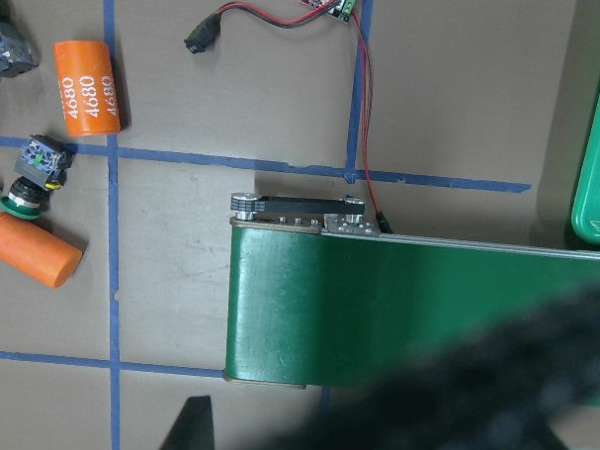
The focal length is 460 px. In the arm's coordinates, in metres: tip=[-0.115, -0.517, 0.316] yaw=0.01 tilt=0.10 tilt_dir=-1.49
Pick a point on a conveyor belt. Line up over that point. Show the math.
Conveyor belt: at (309, 298)
Going straight down, the gripper lands at: (325, 243)
Gap right in the image ≈ -0.016 m
Gap up in the image ≈ -0.052 m
Image right, in the arm's axes = (cos(yaw), sin(yaw)) = (cos(0.01), sin(0.01)) = (1.000, 0.010)
Image up, in the arm's axes = (-sin(yaw), cos(yaw)) = (-0.010, 1.000)
Move = gap right × image right + gap up × image up = -0.016 × (1.000, 0.010) + (-0.052) × (-0.010, 1.000) = (-0.015, -0.052) m
Goal = tip + move = (-0.115, -0.517) + (-0.015, -0.052) = (-0.130, -0.569) m
Distance to move = √((-0.015)² + (-0.052)²) = 0.054 m
Lined up already (within 0.02 m)? 0.054 ≥ 0.02, so no
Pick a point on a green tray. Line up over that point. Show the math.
Green tray: at (598, 148)
Going straight down, the gripper lands at: (325, 243)
Gap right in the image ≈ 0.262 m
Gap up in the image ≈ 0.077 m
Image right, in the arm's axes = (cos(yaw), sin(yaw)) = (cos(0.01), sin(0.01)) = (1.000, 0.010)
Image up, in the arm's axes = (-sin(yaw), cos(yaw)) = (-0.010, 1.000)
Move = gap right × image right + gap up × image up = 0.262 × (1.000, 0.010) + 0.077 × (-0.010, 1.000) = (0.261, 0.080) m
Goal = tip + move = (-0.115, -0.517) + (0.261, 0.080) = (0.146, -0.437) m
Distance to move = √(0.261² + 0.080²) = 0.273 m
Lined up already (within 0.02 m)? 0.273 ≥ 0.02, so no
